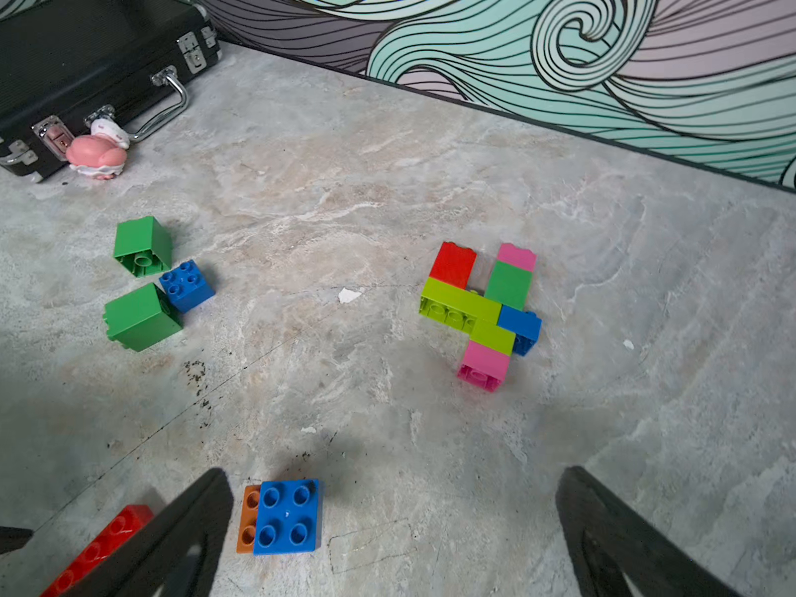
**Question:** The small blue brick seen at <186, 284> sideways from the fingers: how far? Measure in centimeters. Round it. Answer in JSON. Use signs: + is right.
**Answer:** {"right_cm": -18}

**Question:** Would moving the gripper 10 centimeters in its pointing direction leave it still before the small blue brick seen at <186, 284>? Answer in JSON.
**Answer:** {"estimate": true}

